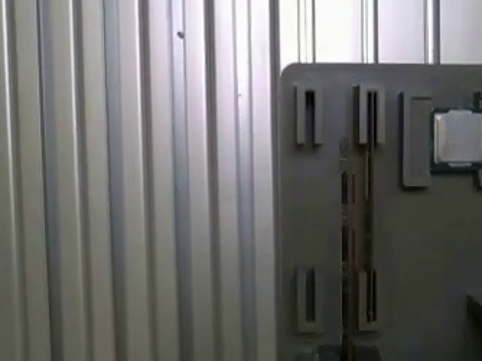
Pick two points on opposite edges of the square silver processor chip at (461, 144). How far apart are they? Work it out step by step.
Actual span ≈ 3.3 cm
Endpoints: (461, 110), (461, 166)
Span in pixels = 166 − 110 = 56 px
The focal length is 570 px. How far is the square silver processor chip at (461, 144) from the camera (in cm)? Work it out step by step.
Depth = focal length × actual span / span in pixels = 570 × 3.3 / 56 = 33.6 cm
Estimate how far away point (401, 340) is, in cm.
35.4
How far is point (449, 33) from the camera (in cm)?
35.3
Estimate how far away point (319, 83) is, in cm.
34.2
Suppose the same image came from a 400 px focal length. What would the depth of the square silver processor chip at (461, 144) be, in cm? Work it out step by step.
Depth = focal length × actual span / span in pixels = 400 × 3.3 / 56 = 23.6 cm
